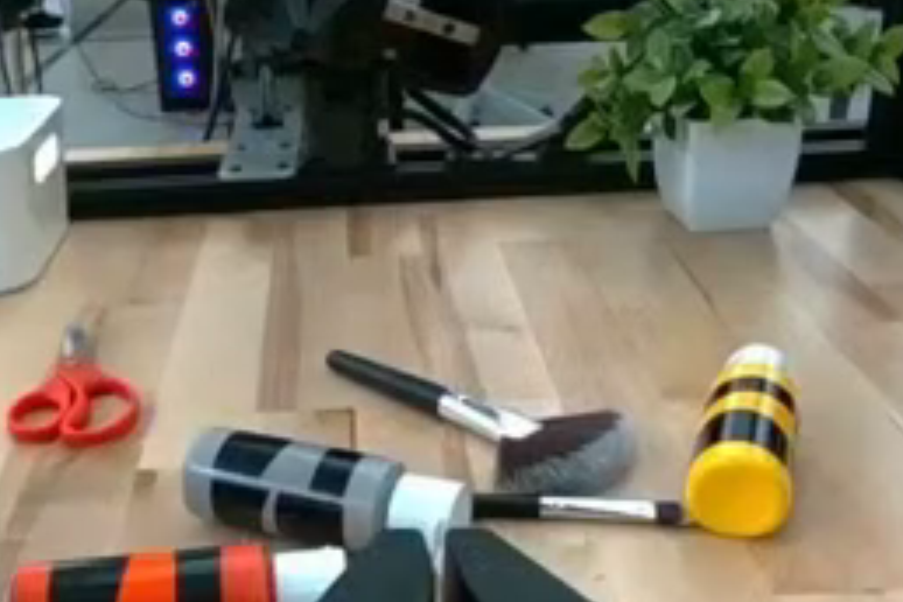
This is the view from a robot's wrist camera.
**Which side of the bottle at pixel (740, 456) is the midpoint between the bottle at pixel (740, 456) and the handle at pixel (414, 393), left or right?**
left

**If this photo were rotated a quarter turn clockwise, which part would the bottle at pixel (740, 456) end up in, bottom or top?**
bottom

**If x runs from the photo's left edge rightward, is the handle at pixel (414, 393)'s x minus the brush at pixel (561, 453)'s x negative?**
yes

**If a radar at the camera scanned the scene, which of the bottle at pixel (740, 456) or the green plant at pixel (740, 47) would give the longer echo delay?**
the green plant

